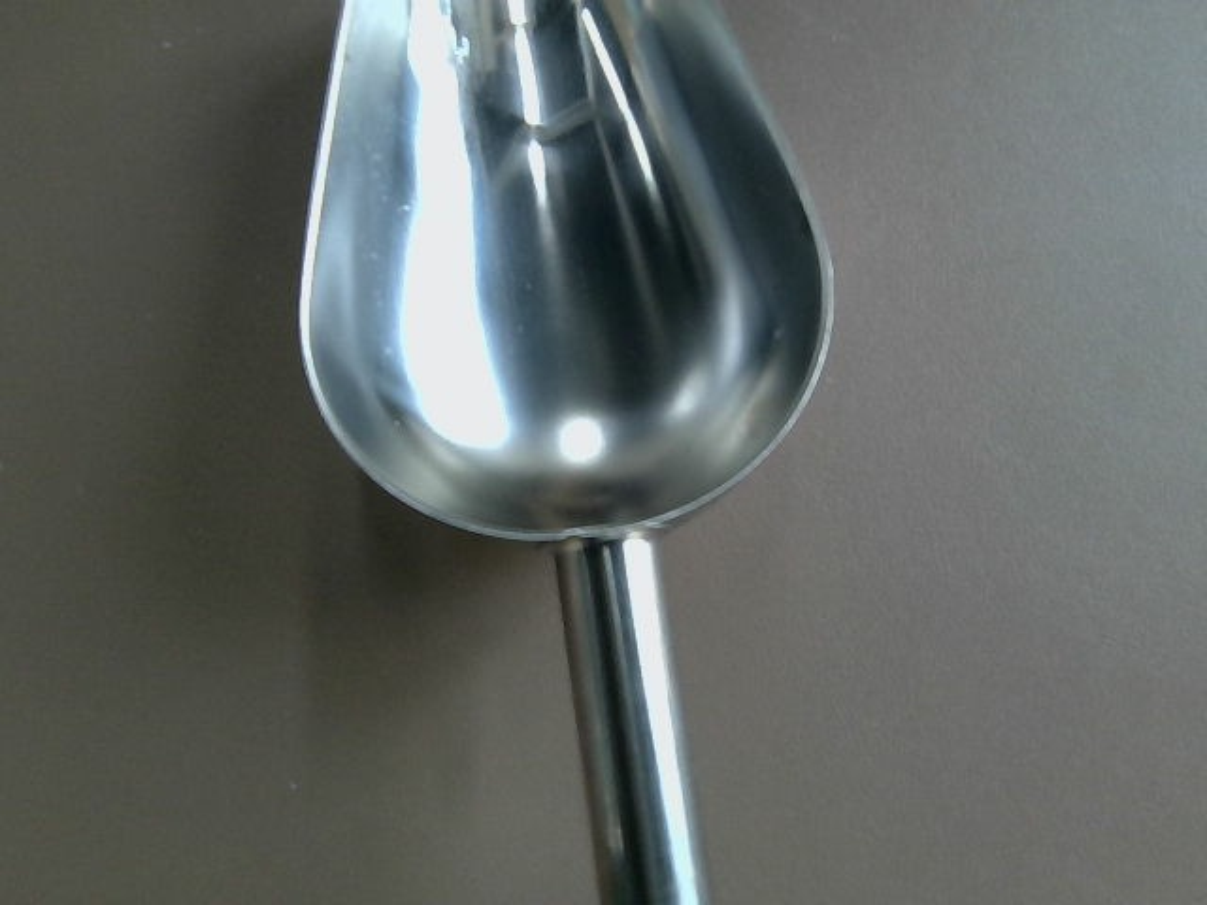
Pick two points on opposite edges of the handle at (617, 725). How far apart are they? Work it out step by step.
Actual size ≈ 1.9 cm
Edge pixels: (580, 731), (677, 717)
Size in the image = √((677 - 580)² + (731 - 717)²) = 98 px
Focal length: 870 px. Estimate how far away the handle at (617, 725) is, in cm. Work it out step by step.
Depth = focal length × actual size / size in the image = 870 × 1.9 / 98 = 16.9 cm
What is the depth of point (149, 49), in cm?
20.8
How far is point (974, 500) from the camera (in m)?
0.20
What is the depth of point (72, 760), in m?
0.19
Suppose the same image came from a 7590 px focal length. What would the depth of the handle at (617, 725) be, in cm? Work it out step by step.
Depth = focal length × actual size / size in the image = 7590 × 1.9 / 98 = 147.2 cm
